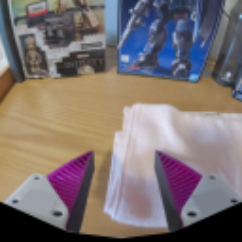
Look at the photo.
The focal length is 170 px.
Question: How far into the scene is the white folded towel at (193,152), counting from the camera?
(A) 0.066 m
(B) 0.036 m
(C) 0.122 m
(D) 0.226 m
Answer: (D)

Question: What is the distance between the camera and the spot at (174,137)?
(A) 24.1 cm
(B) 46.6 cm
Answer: (A)

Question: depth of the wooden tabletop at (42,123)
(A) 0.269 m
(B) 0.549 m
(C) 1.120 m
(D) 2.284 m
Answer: (A)

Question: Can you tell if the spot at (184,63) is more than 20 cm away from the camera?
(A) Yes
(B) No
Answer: (A)

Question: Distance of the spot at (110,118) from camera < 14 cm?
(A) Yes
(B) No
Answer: (B)

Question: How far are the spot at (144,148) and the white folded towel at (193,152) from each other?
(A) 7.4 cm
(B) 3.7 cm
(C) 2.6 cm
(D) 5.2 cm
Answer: (A)

